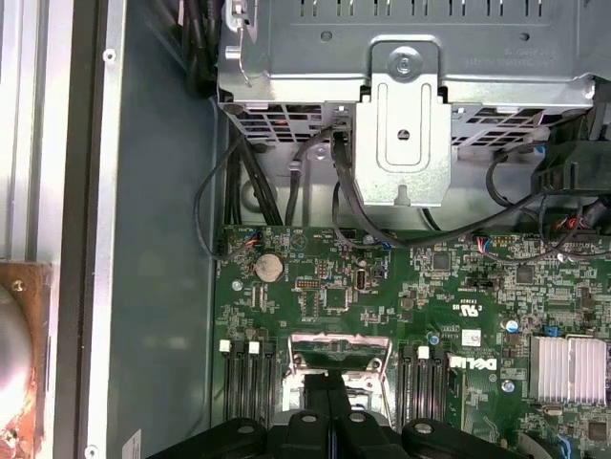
Tell me the distance from the viewpoint to the grey metal cage seen at 401,106. Measure in centimeters. Roughly is fine.
approximately 19cm
Measure the grey metal cage seen at 401,106 to the spot at 514,138, straight line. Measure in centimeters. Roughly is fine.
approximately 11cm
Estimate the camera's range to the spot at 176,76. Measure in centimeters. Roughly is fine.
approximately 20cm
How far off is the spot at 264,76 from whoever took this picture, in centimeters? Roughly is fine.
approximately 20cm
How far does the camera sit from the spot at 514,138, in centimeters? Roughly is fine.
approximately 25cm
What is the distance between the camera and the spot at 599,170, in centimeters? Roughly is fine.
approximately 19cm
How far does the camera sit from the spot at 88,382, in centimeters? Roughly is fine.
approximately 13cm
What's the camera depth reading for the spot at 100,180, in centimeters? Roughly is fine.
approximately 13cm
